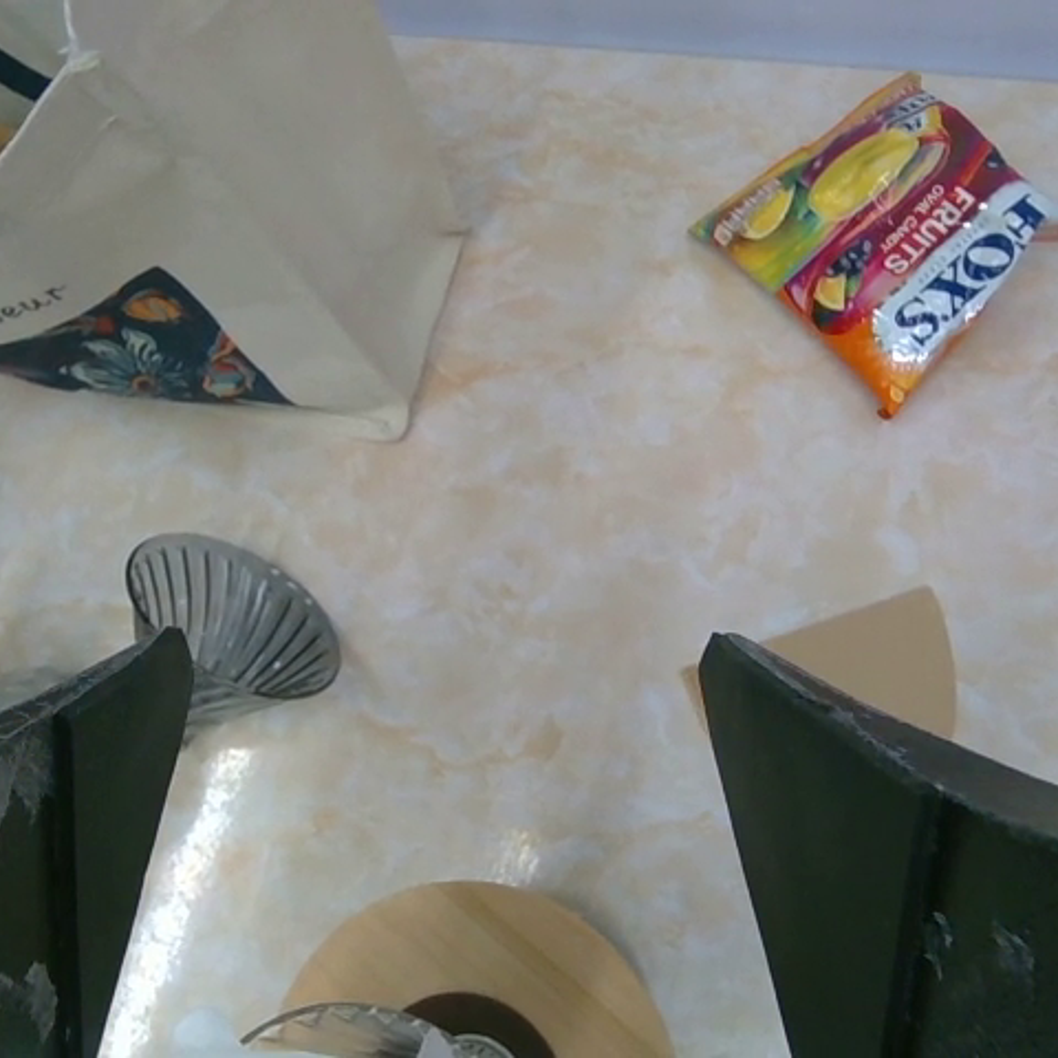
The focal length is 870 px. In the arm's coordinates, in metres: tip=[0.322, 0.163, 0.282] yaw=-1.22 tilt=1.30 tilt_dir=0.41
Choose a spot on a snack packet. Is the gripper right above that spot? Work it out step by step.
Snack packet: pixel (895, 221)
Spot straight below the gripper: (578, 821)
Offset right in the picture ≈ 0.170 m
Offset up in the picture ≈ 0.259 m
Picture right, in the arm's axes = (cos(yaw), sin(yaw)) = (cos(-1.22), sin(-1.22)) = (0.344, -0.939)
Picture up, in the arm's axes = (-sin(yaw), cos(yaw)) = (0.939, 0.344)
Move = offset right × picture right + offset up × picture up = 0.170 × (0.344, -0.939) + 0.259 × (0.939, 0.344) = (0.302, -0.071) m
Target = tip + move = (0.322, 0.163) + (0.302, -0.071) = (0.624, 0.092) m
Distance to move = √(0.302² + (-0.071)²) = 0.310 m
Lined up (within 0.02 m)? 0.310 ≥ 0.02, so no
